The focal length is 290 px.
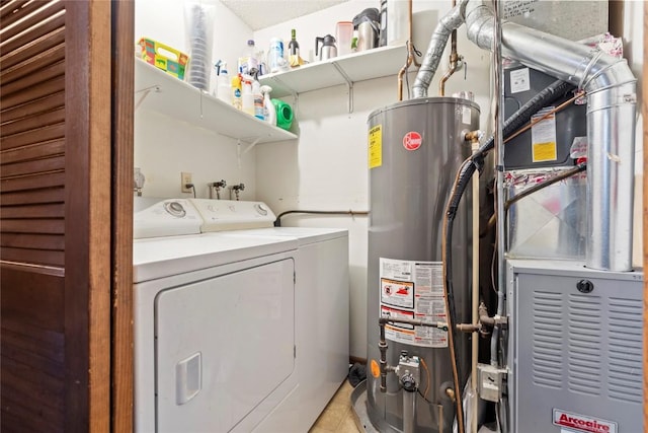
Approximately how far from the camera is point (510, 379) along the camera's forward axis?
3.14 ft

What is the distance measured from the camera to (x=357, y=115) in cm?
210

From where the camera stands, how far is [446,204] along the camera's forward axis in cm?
129

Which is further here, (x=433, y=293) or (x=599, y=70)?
(x=433, y=293)

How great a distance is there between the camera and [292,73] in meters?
2.00

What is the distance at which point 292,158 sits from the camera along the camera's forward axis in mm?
2330

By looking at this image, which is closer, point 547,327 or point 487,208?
point 547,327

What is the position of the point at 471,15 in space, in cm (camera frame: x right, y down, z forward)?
(70, -96, 136)

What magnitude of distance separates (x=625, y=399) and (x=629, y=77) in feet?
3.12

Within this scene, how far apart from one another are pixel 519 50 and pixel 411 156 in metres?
0.57

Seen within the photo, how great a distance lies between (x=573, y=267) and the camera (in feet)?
3.01

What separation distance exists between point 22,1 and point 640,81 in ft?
5.87

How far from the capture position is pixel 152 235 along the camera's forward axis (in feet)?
4.20

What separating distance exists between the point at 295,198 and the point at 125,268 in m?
1.76

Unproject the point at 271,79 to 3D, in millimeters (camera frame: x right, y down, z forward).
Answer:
(-383, -1003, 2092)

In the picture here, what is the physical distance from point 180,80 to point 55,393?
1247 mm

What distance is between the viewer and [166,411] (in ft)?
2.42

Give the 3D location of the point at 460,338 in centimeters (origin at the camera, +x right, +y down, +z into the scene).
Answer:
(63, 57, 133)

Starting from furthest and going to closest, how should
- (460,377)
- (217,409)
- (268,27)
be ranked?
(268,27), (460,377), (217,409)

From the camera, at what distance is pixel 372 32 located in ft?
5.99

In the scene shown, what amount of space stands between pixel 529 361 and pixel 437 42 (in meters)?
1.54

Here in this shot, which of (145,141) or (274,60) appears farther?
(274,60)

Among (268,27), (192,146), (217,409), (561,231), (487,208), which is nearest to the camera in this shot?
(217,409)
